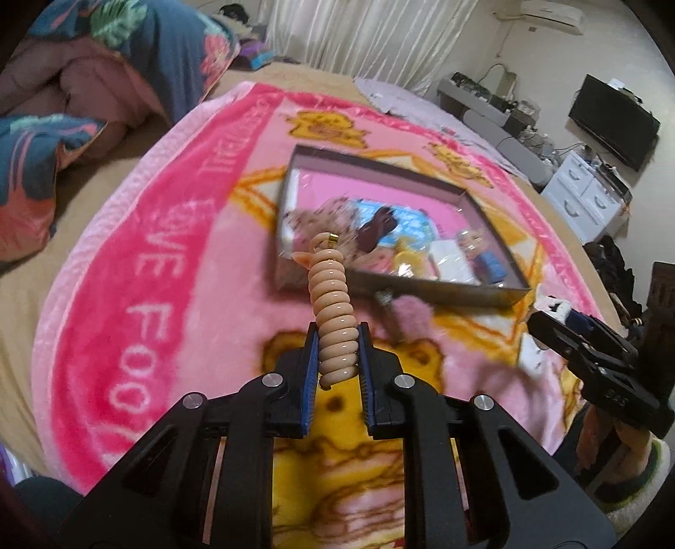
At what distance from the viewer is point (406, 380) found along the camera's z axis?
0.243 feet

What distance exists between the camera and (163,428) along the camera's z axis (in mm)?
48

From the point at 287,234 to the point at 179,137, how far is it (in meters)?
0.28

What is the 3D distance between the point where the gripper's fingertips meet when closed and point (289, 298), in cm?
8.8

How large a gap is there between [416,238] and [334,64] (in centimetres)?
262.2

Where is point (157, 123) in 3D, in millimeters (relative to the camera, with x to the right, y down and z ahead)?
(-370, -300, 378)

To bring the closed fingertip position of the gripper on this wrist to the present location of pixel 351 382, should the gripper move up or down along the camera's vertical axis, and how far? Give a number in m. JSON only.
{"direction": "down", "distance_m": 0.046}

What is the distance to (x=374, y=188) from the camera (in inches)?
14.58

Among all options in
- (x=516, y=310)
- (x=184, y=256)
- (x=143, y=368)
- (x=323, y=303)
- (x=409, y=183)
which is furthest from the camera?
(x=409, y=183)

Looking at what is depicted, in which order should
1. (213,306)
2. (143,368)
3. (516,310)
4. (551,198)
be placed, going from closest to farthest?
(143,368)
(213,306)
(516,310)
(551,198)

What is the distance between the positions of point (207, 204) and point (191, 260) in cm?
8.7

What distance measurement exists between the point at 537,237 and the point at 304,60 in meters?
2.58

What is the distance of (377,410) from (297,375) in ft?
0.09

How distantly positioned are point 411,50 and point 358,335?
3029 millimetres

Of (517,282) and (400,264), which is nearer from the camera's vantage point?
(400,264)

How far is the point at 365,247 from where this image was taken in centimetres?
22.5

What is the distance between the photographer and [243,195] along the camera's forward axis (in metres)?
0.28

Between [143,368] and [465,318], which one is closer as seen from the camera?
[143,368]

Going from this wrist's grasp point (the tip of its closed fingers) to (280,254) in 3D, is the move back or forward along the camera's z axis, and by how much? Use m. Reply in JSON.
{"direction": "forward", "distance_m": 0.057}

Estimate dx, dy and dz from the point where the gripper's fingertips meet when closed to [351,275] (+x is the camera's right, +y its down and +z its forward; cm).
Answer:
(1.2, -3.0, 7.1)

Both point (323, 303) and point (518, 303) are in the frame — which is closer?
point (323, 303)

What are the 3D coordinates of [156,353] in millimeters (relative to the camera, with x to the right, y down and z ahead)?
(-129, 61, 147)

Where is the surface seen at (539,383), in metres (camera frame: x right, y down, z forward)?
(0.236, 0.133, 0.211)

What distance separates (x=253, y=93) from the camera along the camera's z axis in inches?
20.04

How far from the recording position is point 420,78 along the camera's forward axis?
86.20 inches

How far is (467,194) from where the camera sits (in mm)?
400

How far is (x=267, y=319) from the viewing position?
0.629 feet
